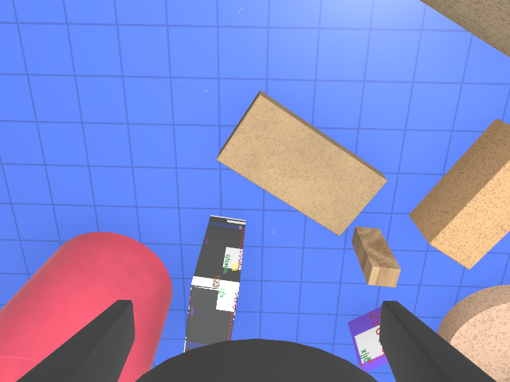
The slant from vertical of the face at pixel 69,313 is 0°.
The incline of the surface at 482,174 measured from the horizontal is 90°.
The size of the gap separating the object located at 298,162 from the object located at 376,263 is 1.4 cm.
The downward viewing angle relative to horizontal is 67°.
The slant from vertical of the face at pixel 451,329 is 3°.
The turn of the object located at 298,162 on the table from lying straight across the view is 33°.
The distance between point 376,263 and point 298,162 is 9.5 cm.
